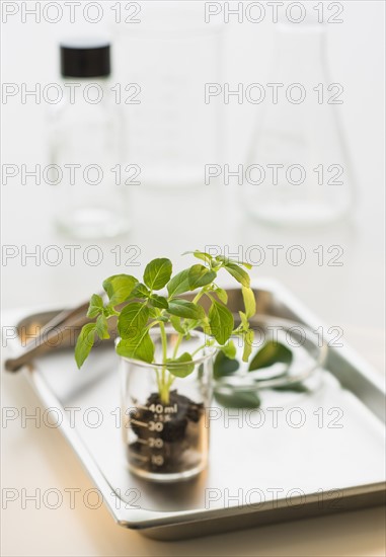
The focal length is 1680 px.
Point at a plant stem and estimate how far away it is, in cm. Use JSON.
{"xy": [163, 373], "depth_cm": 82.8}
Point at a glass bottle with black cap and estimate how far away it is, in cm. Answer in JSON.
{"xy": [88, 146], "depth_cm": 116.1}
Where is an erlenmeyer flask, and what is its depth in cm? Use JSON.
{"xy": [300, 137], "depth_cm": 116.7}
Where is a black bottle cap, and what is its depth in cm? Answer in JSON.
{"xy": [85, 59], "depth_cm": 108.5}
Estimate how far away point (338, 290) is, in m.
1.096
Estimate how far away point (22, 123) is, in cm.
135.2
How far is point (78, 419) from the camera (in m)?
0.904
